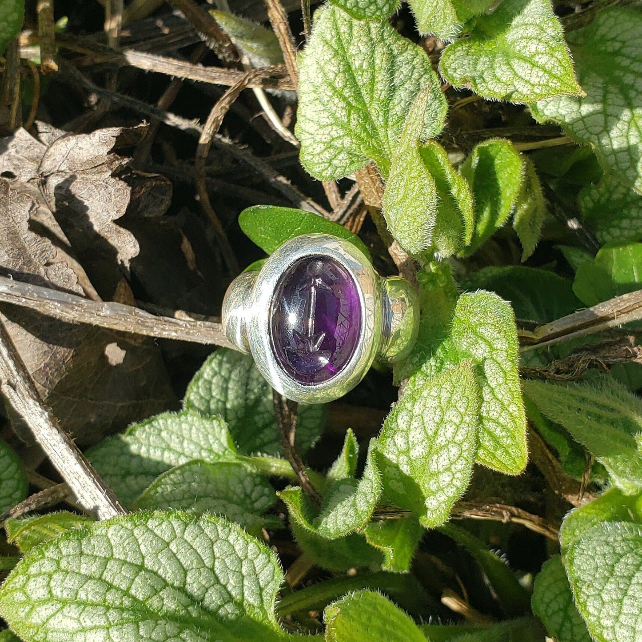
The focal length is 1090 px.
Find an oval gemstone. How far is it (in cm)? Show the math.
Pixel: (315, 319)
Edges: (309, 384), (320, 256)
Apparent span = √((320 - 309)² + (384 - 256)²) = 128 px
Physical span ≈ 1.4 cm
Depth = focal length × physical span / apparent span = 1090 × 1.4 / 128 = 11.9 cm
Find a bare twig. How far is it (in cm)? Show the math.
Pixel: (289, 441)
Edges: (275, 390), (314, 503)
Apparent span = √((314 - 275)² + (503 - 390)²) = 120 px
Physical span ≈ 1.5 cm
Depth = focal length × physical span / apparent span = 1090 × 1.5 / 120 = 13.6 cm
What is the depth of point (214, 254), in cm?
16.1
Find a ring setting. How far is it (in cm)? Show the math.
Pixel: (318, 318)
Edges: (222, 314), (416, 318)
Apparent span = √((416 - 222)² + (318 - 314)²) = 194 px
Physical span ≈ 2.1 cm
Depth = focal length × physical span / apparent span = 1090 × 2.1 / 194 = 11.8 cm
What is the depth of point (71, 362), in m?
0.143
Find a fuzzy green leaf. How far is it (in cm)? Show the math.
Pixel: (359, 93)
Edges: (340, 177), (376, 20)
Apparent span = √((376 - 340)² + (177 - 20)²) = 161 px
Physical span ≈ 1.9 cm
Depth = focal length × physical span / apparent span = 1090 × 1.9 / 161 = 12.9 cm
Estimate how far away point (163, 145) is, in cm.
16.1
